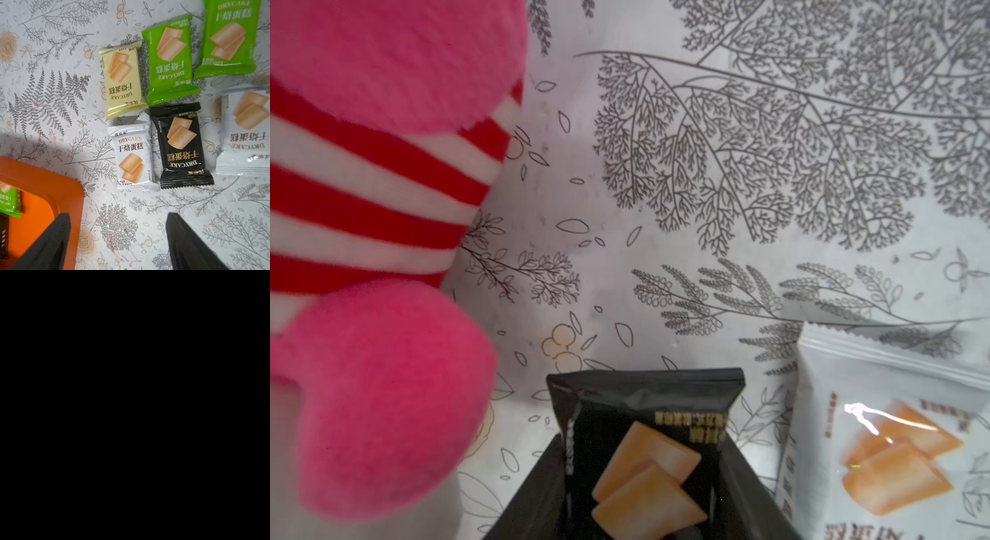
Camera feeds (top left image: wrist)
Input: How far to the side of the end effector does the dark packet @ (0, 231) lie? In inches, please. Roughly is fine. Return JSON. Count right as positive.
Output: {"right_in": -8}
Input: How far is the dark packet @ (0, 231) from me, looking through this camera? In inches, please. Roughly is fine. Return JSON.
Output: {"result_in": 10}
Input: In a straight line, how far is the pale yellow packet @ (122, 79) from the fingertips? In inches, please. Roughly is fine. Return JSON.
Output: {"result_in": 6}
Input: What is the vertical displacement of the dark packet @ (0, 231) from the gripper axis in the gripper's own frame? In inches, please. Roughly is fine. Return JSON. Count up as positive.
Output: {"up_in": -6}
